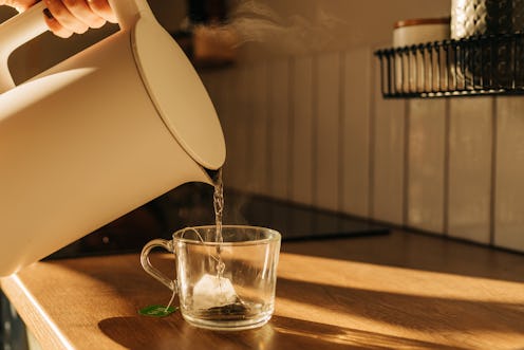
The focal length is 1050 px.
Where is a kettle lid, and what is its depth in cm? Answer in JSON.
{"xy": [178, 93], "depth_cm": 90.7}
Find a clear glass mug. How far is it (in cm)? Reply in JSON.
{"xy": [222, 275], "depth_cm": 87.5}
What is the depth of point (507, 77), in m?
1.055
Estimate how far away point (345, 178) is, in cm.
152.6
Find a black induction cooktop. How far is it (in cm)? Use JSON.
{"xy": [203, 215], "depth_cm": 149.2}
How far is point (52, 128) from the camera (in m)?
0.832
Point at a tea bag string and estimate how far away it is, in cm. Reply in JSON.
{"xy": [212, 256], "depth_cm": 86.7}
